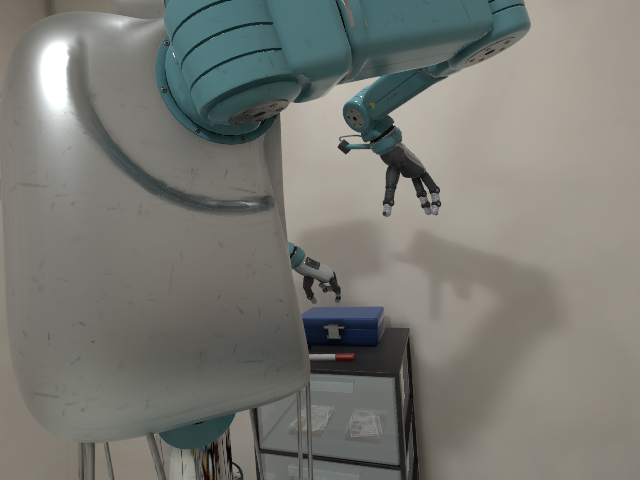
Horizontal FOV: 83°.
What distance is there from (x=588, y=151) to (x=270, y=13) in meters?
1.111

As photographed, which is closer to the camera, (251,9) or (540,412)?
(251,9)

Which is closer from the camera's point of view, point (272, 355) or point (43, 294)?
point (43, 294)

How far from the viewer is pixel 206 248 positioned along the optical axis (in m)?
0.331

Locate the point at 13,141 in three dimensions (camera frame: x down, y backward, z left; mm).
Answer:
(-80, -290, 248)

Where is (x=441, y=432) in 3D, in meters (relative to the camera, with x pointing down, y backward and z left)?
(0.632, -1.179, -0.399)

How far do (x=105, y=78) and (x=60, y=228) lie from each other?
0.435ft

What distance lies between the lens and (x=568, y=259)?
1054 mm

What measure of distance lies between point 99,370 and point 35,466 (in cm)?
171.1

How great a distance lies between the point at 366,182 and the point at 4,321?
1471 mm

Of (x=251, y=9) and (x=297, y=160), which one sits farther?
(x=297, y=160)

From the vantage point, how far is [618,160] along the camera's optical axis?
1009 millimetres

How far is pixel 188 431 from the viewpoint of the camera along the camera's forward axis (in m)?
0.439

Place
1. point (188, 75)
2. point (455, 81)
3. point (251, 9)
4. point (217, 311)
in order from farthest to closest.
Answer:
1. point (455, 81)
2. point (217, 311)
3. point (188, 75)
4. point (251, 9)

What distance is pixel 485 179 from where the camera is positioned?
111.3 cm

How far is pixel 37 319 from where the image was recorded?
0.286m

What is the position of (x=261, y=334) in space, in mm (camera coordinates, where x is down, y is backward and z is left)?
(94, -356, 58)

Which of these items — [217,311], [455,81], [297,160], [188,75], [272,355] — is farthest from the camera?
[297,160]

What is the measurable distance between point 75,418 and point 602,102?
4.410 feet

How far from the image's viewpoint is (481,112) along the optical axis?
3.640 feet

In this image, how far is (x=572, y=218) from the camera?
1047 mm

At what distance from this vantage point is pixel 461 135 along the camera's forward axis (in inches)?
44.45

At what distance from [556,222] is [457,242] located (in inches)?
11.01
